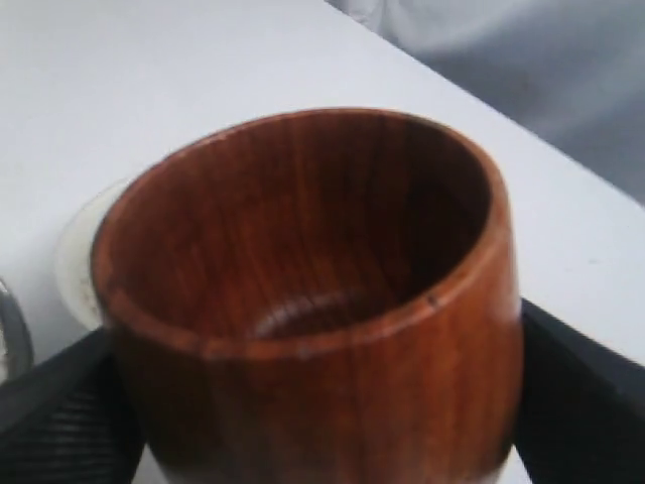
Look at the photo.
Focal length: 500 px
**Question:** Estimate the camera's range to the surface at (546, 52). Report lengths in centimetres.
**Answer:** approximately 63.6 centimetres

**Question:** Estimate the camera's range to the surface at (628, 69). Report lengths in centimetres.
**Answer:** approximately 57.6 centimetres

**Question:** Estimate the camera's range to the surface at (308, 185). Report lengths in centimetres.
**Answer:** approximately 12.4 centimetres

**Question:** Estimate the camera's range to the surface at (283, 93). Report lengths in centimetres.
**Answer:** approximately 46.0 centimetres

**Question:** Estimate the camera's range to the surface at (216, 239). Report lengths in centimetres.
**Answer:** approximately 11.9 centimetres

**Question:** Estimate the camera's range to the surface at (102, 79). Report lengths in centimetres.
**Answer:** approximately 44.3 centimetres

